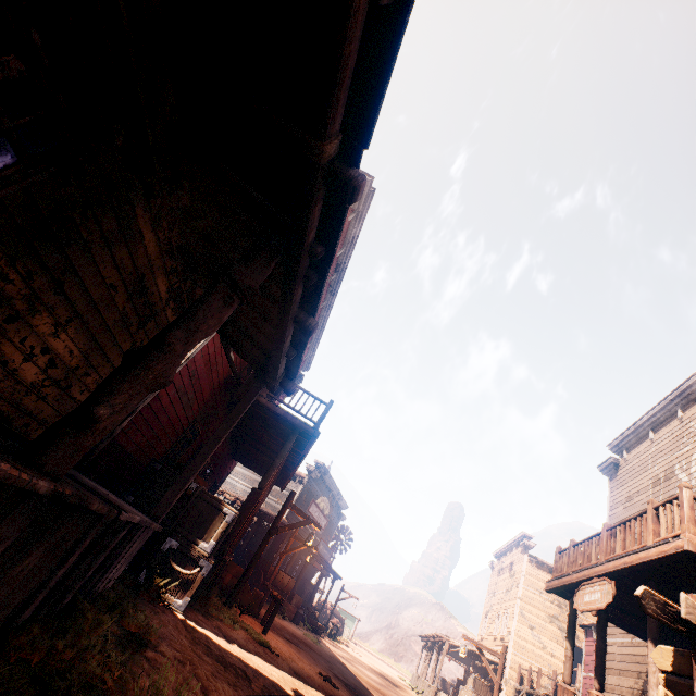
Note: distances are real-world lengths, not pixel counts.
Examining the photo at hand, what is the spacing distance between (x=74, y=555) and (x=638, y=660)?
15584mm

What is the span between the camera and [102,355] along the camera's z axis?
15.7 feet

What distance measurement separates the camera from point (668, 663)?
4234mm

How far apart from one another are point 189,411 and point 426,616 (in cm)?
7929

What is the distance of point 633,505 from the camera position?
13.6m

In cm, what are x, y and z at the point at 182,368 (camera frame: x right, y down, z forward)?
(-355, 43, 744)

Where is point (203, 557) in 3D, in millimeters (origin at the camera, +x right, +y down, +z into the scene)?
(-2696, 3917, 6512)

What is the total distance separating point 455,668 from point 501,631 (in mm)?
41535

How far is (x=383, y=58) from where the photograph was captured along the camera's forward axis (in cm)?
211

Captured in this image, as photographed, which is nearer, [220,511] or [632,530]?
[220,511]

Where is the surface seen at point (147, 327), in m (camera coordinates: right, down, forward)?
(-3.07, -0.31, 5.33)

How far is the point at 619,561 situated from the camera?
737 centimetres

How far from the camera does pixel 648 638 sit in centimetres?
661

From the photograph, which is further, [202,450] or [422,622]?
[422,622]

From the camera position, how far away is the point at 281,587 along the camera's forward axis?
1664 centimetres

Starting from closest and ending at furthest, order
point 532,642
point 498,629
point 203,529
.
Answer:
1. point 203,529
2. point 532,642
3. point 498,629

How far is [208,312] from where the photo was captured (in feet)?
9.31

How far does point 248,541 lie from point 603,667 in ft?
61.1

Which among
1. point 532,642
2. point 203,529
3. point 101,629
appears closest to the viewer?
point 101,629

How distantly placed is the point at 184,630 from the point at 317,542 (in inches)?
1039

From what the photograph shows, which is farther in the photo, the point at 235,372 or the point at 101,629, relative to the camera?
the point at 235,372

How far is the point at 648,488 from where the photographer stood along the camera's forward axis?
13.0 m

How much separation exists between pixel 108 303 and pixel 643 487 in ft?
59.0
